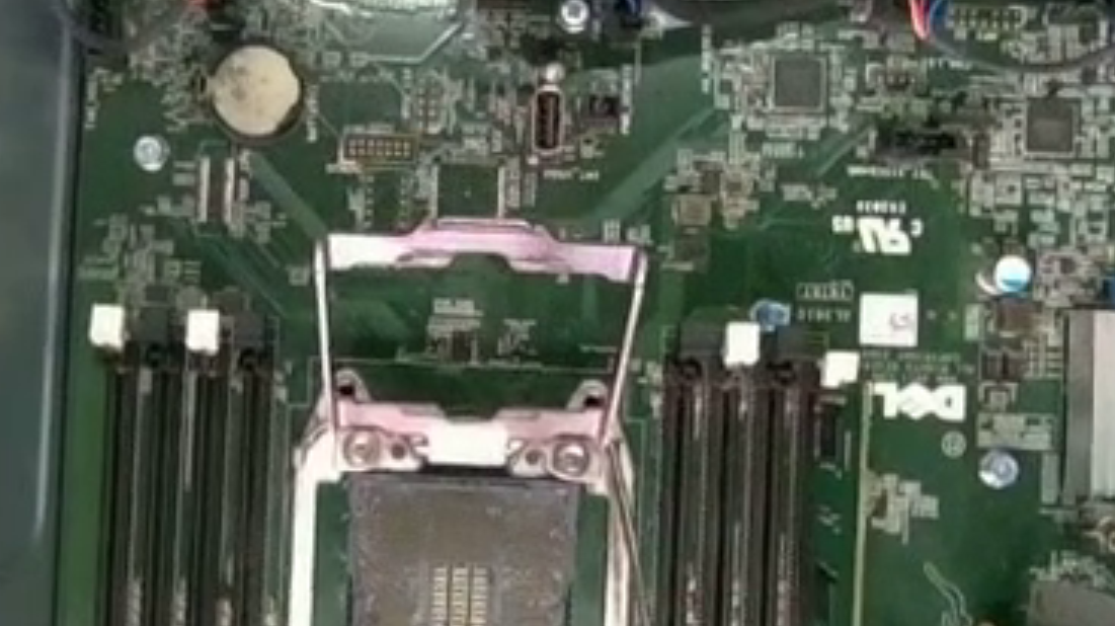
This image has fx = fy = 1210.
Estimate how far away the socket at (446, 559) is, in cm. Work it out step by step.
Actual size ~ 5.2 cm
Edges: (347, 559), (581, 559)
Size in the image = 581 - 347 = 234 px
Distance = focal length * actual size / size in the image = 1210 * 5.2 / 234 = 26.9 cm
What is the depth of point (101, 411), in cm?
27.1
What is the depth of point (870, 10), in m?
0.275
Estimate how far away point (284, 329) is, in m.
0.274
